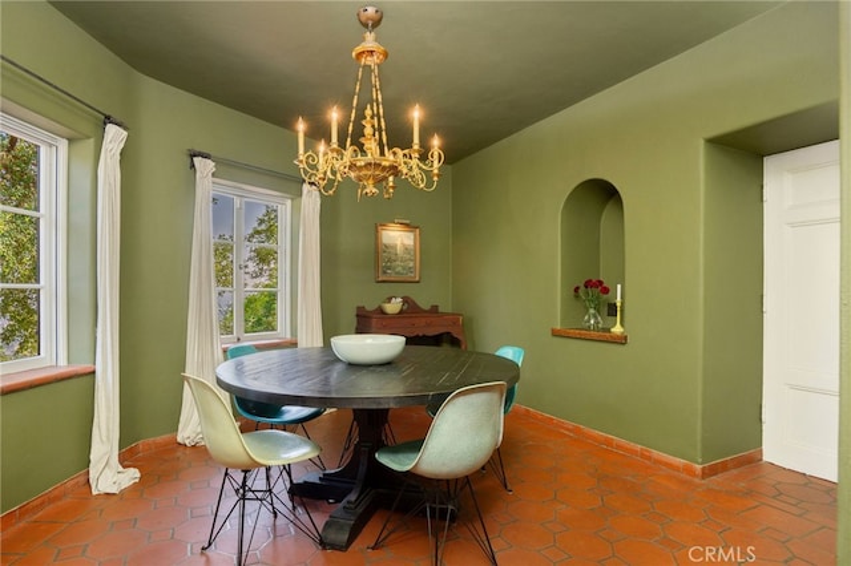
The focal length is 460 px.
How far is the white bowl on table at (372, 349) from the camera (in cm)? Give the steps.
Edge pixels: (330, 345), (405, 345)
Physical span ≈ 38.5 cm
Apparent span = 405 - 330 = 75 px
Depth = focal length * physical span / apparent span = 460 * 38.5 / 75 = 236.1 cm
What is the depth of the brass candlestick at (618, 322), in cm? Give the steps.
Edge pixels: (617, 299), (617, 334)
Physical span ≈ 25.9 cm
Apparent span = 334 - 299 = 35 px
Depth = focal length * physical span / apparent span = 460 * 25.9 / 35 = 340.4 cm
